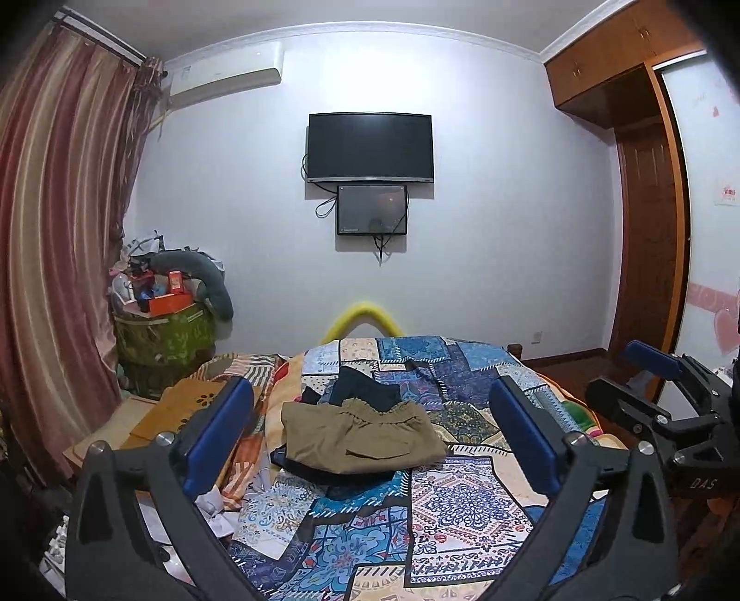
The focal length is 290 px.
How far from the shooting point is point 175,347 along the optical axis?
1233mm

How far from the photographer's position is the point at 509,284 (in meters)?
1.740

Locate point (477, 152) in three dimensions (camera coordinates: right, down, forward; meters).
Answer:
(0.663, -0.916, 1.535)

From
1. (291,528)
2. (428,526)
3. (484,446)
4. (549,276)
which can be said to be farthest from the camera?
(549,276)

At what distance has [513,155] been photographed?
1545 mm

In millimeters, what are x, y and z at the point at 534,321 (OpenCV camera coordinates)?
(1182, 172, 1821)

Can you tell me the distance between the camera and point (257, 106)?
1400 mm

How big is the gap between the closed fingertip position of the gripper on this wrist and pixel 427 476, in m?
0.414

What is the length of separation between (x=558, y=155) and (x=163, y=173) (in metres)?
2.817

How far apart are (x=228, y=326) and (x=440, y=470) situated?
1.648m

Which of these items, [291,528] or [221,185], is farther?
[221,185]

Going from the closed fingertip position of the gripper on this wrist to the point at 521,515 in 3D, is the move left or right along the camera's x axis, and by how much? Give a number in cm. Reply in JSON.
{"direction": "right", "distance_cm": 21.6}

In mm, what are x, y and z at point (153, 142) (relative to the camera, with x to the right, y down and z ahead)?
(-1591, -1131, 1370)

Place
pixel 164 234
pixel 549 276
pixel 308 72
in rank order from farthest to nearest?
1. pixel 549 276
2. pixel 164 234
3. pixel 308 72

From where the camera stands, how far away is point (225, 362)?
1.054 m

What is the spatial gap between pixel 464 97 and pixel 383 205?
0.961m

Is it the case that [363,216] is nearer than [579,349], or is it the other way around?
[363,216]

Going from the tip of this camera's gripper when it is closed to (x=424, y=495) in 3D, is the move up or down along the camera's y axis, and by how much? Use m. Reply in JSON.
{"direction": "down", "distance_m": 0.275}

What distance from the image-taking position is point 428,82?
141.5 cm

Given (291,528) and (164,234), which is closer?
(291,528)

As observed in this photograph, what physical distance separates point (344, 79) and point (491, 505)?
202.7 cm

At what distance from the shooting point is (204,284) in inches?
57.34

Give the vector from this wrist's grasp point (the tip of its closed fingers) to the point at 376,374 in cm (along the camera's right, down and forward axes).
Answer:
(1.5, 20.6, 74.2)

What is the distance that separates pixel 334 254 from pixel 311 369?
35.56 inches

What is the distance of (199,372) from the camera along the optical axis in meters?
0.997

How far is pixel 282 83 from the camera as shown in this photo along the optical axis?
4.497 feet

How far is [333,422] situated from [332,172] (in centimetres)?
133.6
